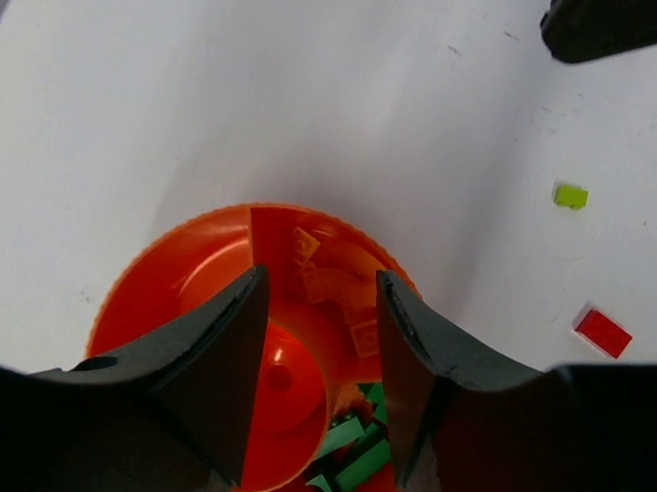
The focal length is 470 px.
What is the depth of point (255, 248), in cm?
19.7
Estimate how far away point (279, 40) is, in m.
0.303
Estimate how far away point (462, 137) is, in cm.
28.7
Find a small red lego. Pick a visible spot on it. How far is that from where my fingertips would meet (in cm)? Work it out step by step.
Where the fingertips would meet: at (320, 276), depth ≈ 14.9 cm
Small red lego: at (597, 328), depth ≈ 26.2 cm
Forward = object depth - fingertip depth = 26.2 - 14.9 = 11.3 cm
Right of the fingertips ≈ 15.2 cm
Down from the fingertips ≈ 4.3 cm
Total distance = sqrt(forward^2 + right^2 + down^2) = sqrt(11.3^2 + 15.2^2 + 4.3^2) = 19.4 cm
